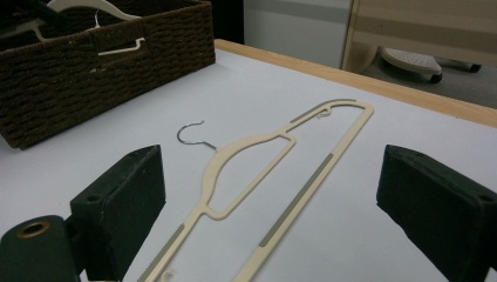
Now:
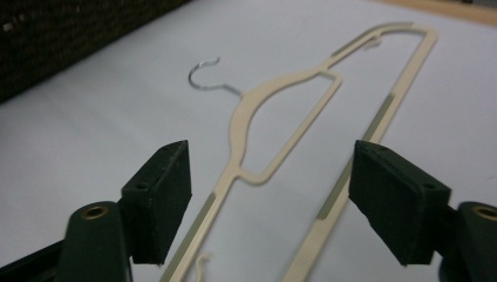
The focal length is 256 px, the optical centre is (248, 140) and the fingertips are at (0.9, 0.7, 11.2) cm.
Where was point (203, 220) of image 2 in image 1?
[172, 245]
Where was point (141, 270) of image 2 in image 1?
out of view
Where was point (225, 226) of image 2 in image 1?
[188, 250]
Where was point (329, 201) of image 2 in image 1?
[271, 232]
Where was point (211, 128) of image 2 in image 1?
[188, 175]
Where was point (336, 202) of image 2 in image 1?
[276, 233]
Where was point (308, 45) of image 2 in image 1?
[275, 113]
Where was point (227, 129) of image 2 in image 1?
[201, 176]
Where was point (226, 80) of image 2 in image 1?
[206, 138]
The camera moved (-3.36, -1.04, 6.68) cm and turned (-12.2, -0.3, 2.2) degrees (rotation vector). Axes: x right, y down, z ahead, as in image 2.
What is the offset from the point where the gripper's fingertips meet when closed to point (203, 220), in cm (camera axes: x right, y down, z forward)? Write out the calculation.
Match in image 1: (172, 245)
Lens distortion: small
Without the rotation = (172, 245) rotated by (12.2, 0.3, -2.2) degrees = (181, 188)
Shift in y = 188 - 220 = -32 px
Pixels from centre = 188 - 140 = 48 px
Depth = (focal length * move down - pixels from centre * move ahead) / shift = (256 * (-1.04) - 48 * 6.68) / (-32) = (-266.24 - 320.64) / (-32) = -586.88 / (-32) = 18.3 cm
Right of the camera = (x - centre x) * depth / focal length = (203 - 248) * 18.3 / 256 = -3.2 cm
Down from the camera = (y - centre y) * depth / focal length = (220 - 140) * 18.3 / 256 = 5.7 cm
Offset = (right, down, depth) - fingertips = (-3.2, 5.7, 18.3) - (0.9, 0.7, 11.2) = (-4.1, 5.0, 7.1) cm
Would closing now pinch that exact spot? no
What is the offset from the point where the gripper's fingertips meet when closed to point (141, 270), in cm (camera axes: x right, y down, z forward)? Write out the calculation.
Match in image 1: out of view, so can't triangulate
Depth: about 16.5 cm
Right of the camera: about -7.0 cm
Down from the camera: about 8.5 cm
Offset = (right, down, depth) - fingertips = (-7.0, 8.5, 16.5) - (0.9, 0.7, 11.2) = (-7.9, 7.8, 5.3) cm
Would closing now pinch that exact spot? no
